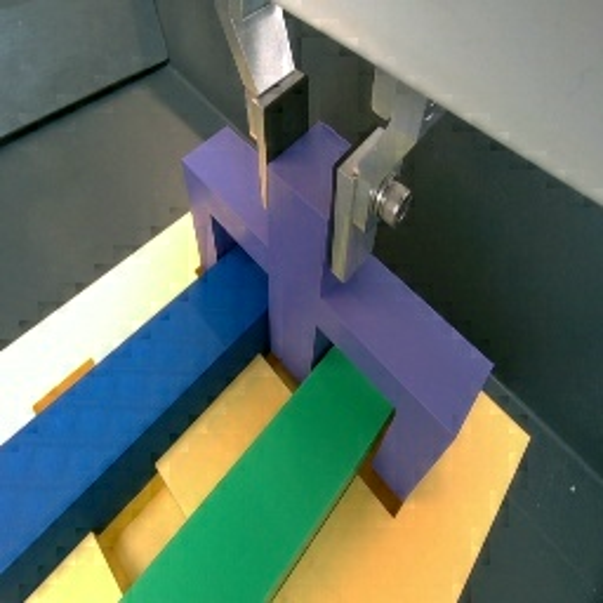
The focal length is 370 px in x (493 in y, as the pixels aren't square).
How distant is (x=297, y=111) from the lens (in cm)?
14.0

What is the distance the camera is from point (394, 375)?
138mm

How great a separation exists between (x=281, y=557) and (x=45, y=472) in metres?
0.099

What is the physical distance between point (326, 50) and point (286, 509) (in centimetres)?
25.6

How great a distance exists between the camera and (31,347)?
202 mm

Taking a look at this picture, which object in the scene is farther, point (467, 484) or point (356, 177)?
point (467, 484)

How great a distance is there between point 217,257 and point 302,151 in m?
0.089

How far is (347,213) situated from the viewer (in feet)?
0.391

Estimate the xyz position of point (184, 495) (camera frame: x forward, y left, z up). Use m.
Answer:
(0.173, 0.052, -0.069)

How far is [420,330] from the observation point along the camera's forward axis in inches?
5.77

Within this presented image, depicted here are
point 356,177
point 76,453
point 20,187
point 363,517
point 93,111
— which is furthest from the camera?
point 93,111

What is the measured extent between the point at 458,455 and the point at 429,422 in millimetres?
73

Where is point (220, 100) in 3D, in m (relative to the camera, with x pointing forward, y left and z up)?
(0.393, 0.080, 0.162)

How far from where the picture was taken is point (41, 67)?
36.7 centimetres

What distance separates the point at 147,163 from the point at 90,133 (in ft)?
0.234

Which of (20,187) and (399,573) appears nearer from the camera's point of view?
(399,573)

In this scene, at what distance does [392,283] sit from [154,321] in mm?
116

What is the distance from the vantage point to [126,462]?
0.522 feet

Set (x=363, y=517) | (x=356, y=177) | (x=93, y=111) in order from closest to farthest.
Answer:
(x=356, y=177)
(x=363, y=517)
(x=93, y=111)

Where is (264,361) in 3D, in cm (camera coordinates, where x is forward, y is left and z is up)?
(20.8, 1.7, -2.6)

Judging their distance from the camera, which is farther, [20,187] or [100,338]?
[20,187]

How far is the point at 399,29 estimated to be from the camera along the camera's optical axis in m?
0.070

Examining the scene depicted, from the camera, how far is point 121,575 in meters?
0.166
